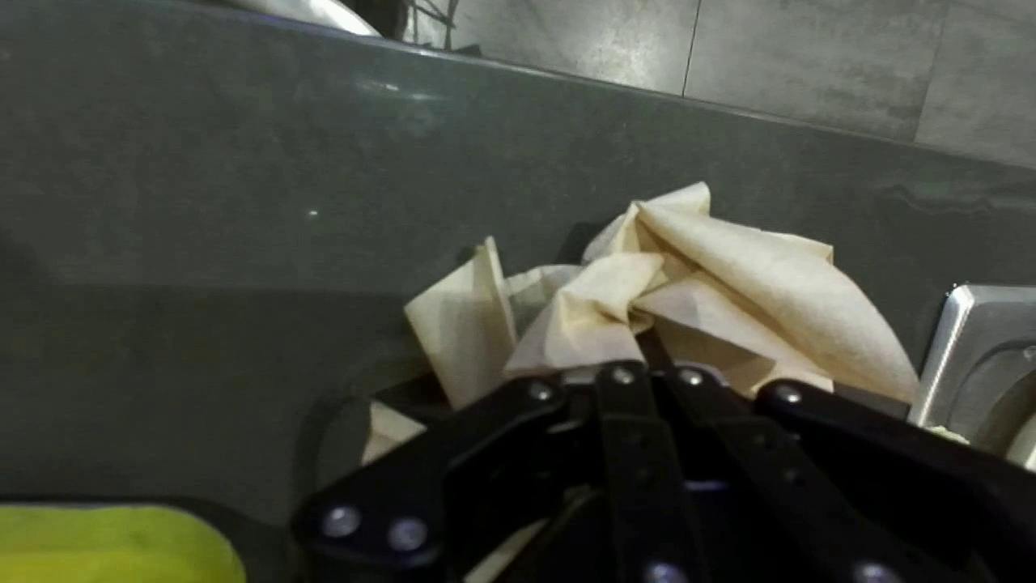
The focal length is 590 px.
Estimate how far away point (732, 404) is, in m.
0.12
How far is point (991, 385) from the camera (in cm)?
25.9
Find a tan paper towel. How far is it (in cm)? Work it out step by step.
Position in the image: (749, 304)
Edge pixels: (417, 297), (860, 291)
Size in the image = sqrt((860 - 417)**2 + (297 - 291)**2) = 443 px
Physical size ~ 11.6 cm
Distance = focal length * physical size / size in the image = 590 * 11.6 / 443 = 15.4 cm
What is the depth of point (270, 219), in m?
0.16
